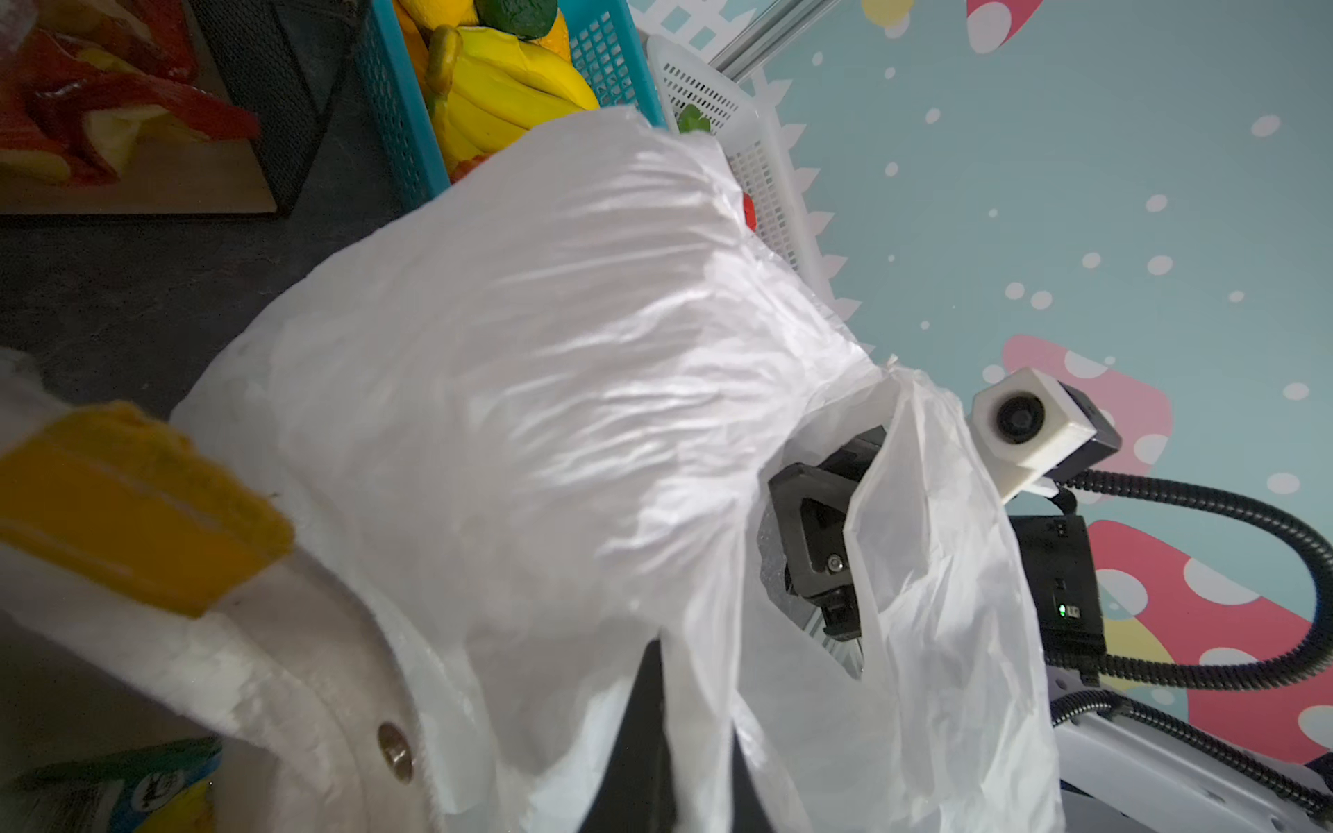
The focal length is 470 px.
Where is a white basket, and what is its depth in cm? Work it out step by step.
Position in the image: (687, 79)
Opposite edges: (652, 36), (807, 226)
Apparent size = √((807 - 652)² + (226 - 36)²) = 245 px
True size ≈ 30.3 cm
Depth = focal length × true size / apparent size = 470 × 30.3 / 245 = 58.1 cm
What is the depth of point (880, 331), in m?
0.640
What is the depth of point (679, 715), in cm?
7.5
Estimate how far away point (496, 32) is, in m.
0.378
